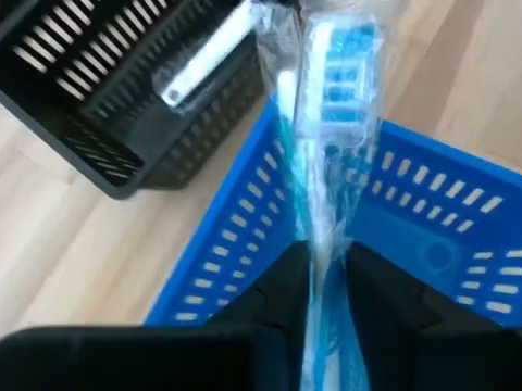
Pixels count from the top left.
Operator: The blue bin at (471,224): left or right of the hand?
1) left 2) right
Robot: 2
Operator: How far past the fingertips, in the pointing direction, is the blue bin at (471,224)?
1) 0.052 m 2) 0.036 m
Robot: 2
